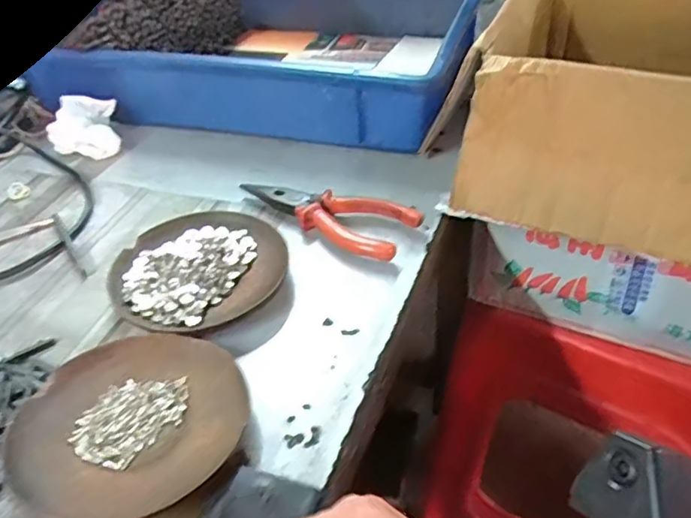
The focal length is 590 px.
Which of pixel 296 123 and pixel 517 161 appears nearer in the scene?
pixel 517 161

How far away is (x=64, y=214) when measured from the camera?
0.47 meters

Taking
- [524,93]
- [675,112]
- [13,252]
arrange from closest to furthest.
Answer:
[675,112] → [524,93] → [13,252]

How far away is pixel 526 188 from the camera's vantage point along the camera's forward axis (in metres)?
0.40

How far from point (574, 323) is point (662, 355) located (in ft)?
0.24

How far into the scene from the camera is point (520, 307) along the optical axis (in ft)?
1.76

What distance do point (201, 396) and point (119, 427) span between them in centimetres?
4.3

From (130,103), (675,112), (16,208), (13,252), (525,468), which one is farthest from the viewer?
(525,468)

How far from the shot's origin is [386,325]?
0.35 m

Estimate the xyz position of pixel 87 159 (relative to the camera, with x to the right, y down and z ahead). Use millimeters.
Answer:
(-232, -90, 533)

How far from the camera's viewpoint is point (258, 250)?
403 millimetres

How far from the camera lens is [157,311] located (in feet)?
1.18

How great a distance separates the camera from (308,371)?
33.5 cm

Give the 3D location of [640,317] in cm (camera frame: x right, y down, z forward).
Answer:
(23.4, 4.7, 47.1)

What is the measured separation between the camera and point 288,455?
0.29 metres

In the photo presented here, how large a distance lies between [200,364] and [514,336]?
0.34 meters

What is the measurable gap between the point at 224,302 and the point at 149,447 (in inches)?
4.13

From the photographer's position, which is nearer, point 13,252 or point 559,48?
point 13,252

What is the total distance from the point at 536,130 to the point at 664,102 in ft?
0.25

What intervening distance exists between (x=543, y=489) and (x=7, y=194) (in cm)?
85.0

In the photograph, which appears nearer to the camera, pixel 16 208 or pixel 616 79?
pixel 616 79

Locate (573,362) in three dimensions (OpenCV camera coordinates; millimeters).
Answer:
(206, 94, 534)

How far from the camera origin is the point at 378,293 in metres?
0.38
